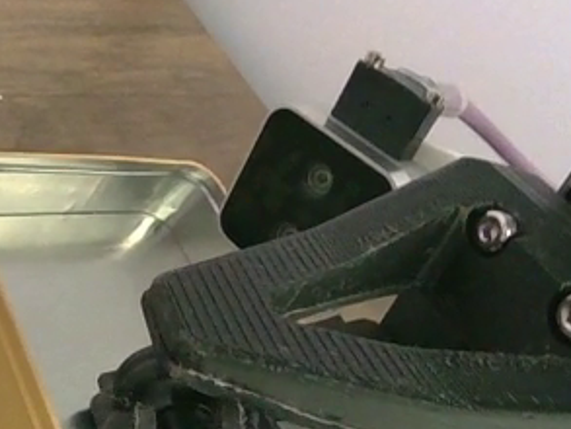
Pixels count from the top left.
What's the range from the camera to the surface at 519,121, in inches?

The depth is 26 in.

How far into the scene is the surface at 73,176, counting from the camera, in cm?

It's roughly 40 cm from the lens.

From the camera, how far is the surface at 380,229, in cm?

Its depth is about 13 cm.

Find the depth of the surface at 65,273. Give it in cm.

Around 41 cm.

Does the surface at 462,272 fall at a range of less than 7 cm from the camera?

No.

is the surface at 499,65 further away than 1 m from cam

No.

